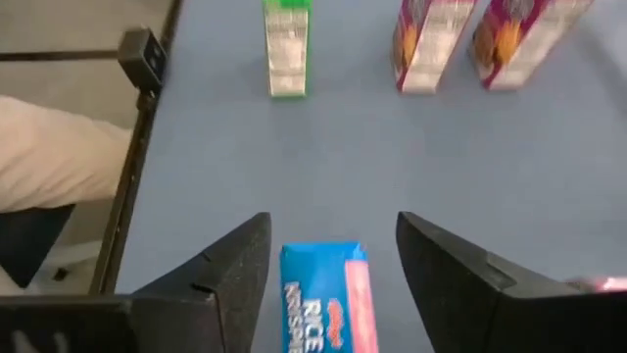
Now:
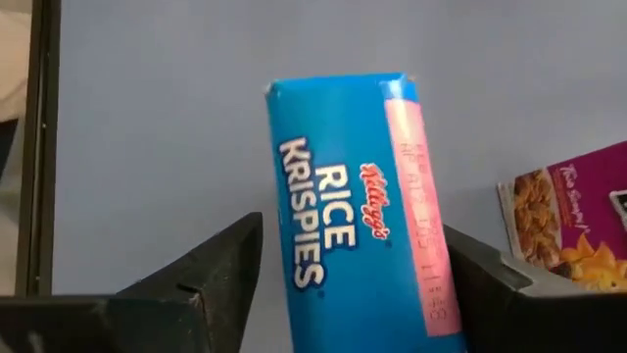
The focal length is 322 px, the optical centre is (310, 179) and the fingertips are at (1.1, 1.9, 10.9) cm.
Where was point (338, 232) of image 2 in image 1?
[313, 342]
